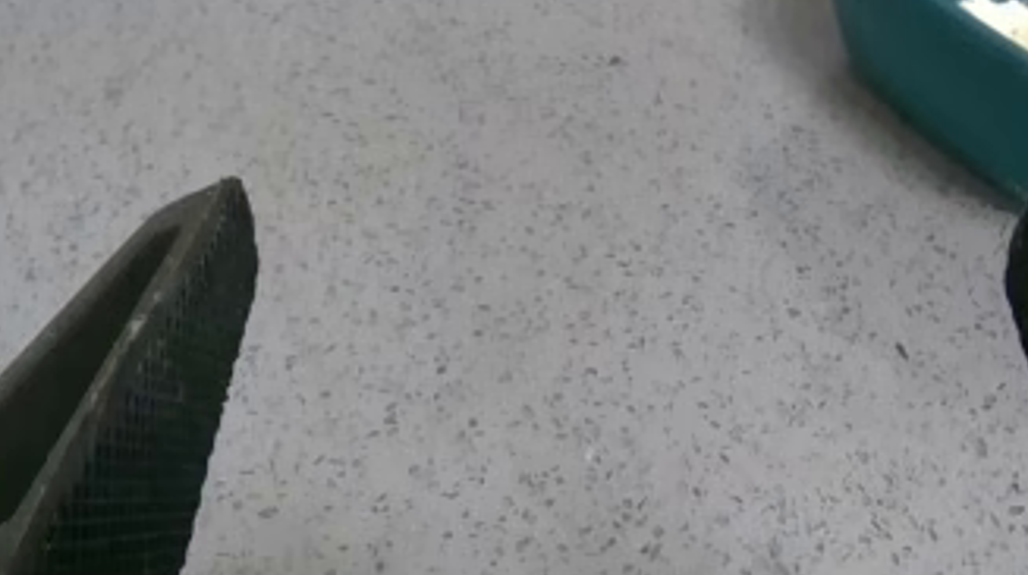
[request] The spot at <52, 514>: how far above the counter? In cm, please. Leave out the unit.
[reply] 19.5
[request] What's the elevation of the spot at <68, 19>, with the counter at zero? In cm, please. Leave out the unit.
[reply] 0.0
